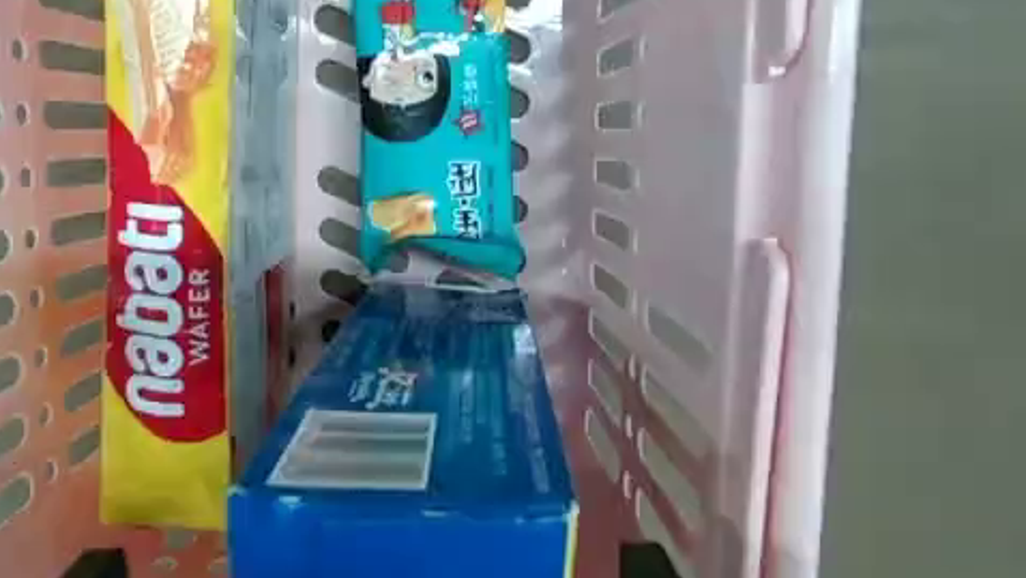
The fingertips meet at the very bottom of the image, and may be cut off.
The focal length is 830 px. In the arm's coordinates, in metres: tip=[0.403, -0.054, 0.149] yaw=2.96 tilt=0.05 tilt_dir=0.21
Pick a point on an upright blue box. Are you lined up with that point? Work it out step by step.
Upright blue box: pixel (404, 536)
Where the gripper would land: (382, 550)
Offset right in the image: about 0.007 m
Offset up in the image: about 0.018 m
Image right, in the arm's axes = (cos(yaw), sin(yaw)) = (cos(2.96), sin(2.96)) = (-0.984, 0.181)
Image up, in the arm's axes = (-sin(yaw), cos(yaw)) = (-0.181, -0.984)
Move = offset right * image right + offset up * image up = 0.007 * (-0.984, 0.181) + 0.018 * (-0.181, -0.984) = (-0.010, -0.016) m
Goal = tip + move = (0.403, -0.054) + (-0.010, -0.016) = (0.393, -0.070) m
Length of the move = sqrt((-0.010)^2 + (-0.016)^2) = 0.019 m
Lined up (within 0.02 m)? 0.019 < 0.02, so yes
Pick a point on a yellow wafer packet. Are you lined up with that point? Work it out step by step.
Yellow wafer packet: pixel (170, 172)
Where the gripper would land: (382, 550)
Offset right in the image: about -0.054 m
Offset up in the image: about 0.069 m
Image right, in the arm's axes = (cos(yaw), sin(yaw)) = (cos(2.96), sin(2.96)) = (-0.984, 0.181)
Image up, in the arm's axes = (-sin(yaw), cos(yaw)) = (-0.181, -0.984)
Move = offset right * image right + offset up * image up = -0.054 * (-0.984, 0.181) + 0.069 * (-0.181, -0.984) = (0.041, -0.078) m
Goal = tip + move = (0.403, -0.054) + (0.041, -0.078) = (0.444, -0.132) m
Length of the move = sqrt(0.041^2 + (-0.078)^2) = 0.088 m
Lined up (within 0.02 m)? 0.088 >= 0.02, so no
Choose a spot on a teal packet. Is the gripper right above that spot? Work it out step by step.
Teal packet: pixel (430, 95)
Where the gripper would land: (382, 550)
Offset right in the image: about 0.005 m
Offset up in the image: about 0.090 m
Image right, in the arm's axes = (cos(yaw), sin(yaw)) = (cos(2.96), sin(2.96)) = (-0.984, 0.181)
Image up, in the arm's axes = (-sin(yaw), cos(yaw)) = (-0.181, -0.984)
Move = offset right * image right + offset up * image up = 0.005 * (-0.984, 0.181) + 0.090 * (-0.181, -0.984) = (-0.021, -0.088) m
Goal = tip + move = (0.403, -0.054) + (-0.021, -0.088) = (0.382, -0.142) m
Length of the move = sqrt((-0.021)^2 + (-0.088)^2) = 0.090 m
Lined up (within 0.02 m)? 0.090 >= 0.02, so no
